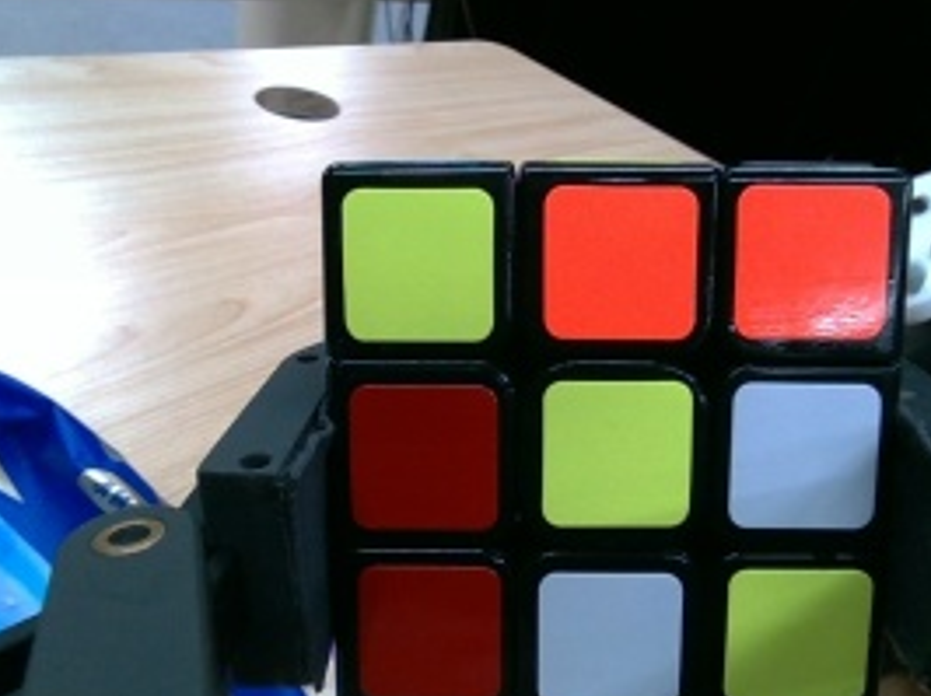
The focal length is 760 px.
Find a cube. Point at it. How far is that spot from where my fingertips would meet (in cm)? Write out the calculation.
Where the fingertips would meet: pixel (578, 394), depth ≈ 11.2 cm
Cube: pixel (614, 438), depth ≈ 8.3 cm
Forward = object depth - fingertip depth = 8.3 - 11.2 = -2.9 cm
Right of the fingertips ≈ 0.1 cm
Down from the fingertips ≈ 0.4 cm
Distance = √(forward² + right² + down²) = √((-2.9)² + 0.1² + 0.4²) = 2.9 cm
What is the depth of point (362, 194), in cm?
8.1
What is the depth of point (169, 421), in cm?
24.0
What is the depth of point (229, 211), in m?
0.342
